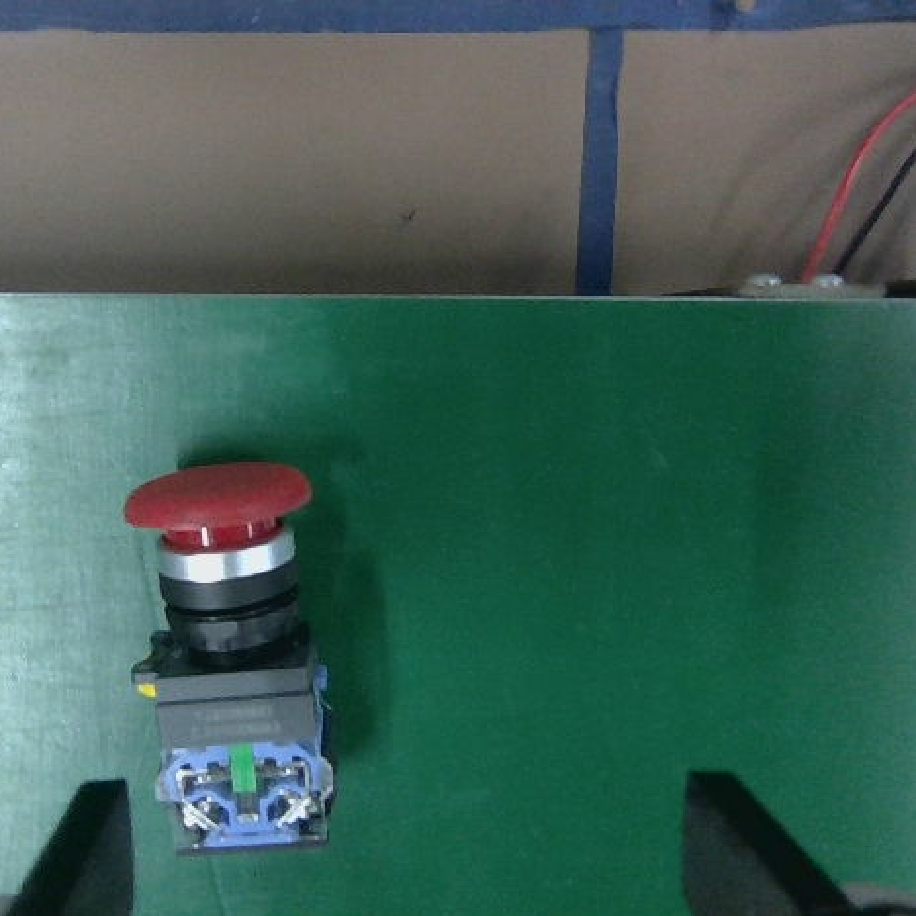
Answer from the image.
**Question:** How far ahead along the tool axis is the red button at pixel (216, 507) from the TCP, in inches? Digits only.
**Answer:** 1.0

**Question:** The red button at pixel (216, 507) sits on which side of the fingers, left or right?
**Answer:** left

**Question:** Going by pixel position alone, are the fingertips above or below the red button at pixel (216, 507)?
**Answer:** below

